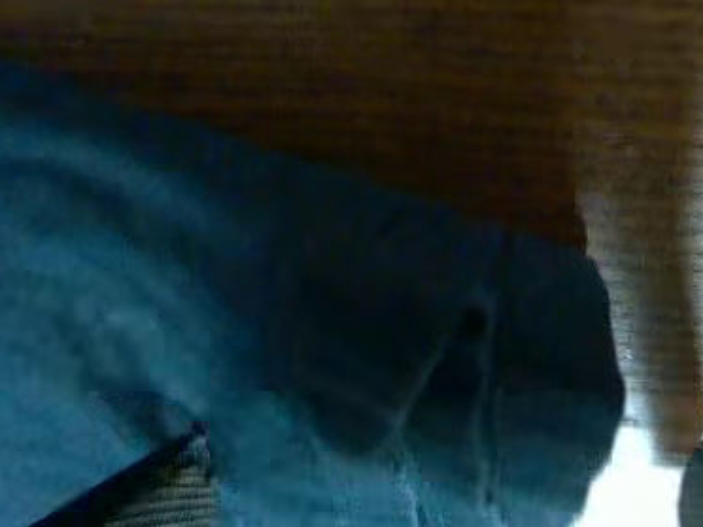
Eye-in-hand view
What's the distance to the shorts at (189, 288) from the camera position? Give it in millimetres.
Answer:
87 millimetres
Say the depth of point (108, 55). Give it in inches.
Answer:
3.0 inches
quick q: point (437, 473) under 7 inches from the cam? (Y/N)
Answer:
Y
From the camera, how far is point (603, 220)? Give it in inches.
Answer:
2.9 inches
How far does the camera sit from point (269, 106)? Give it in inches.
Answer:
3.0 inches
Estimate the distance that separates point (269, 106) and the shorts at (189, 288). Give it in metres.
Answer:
0.027 metres
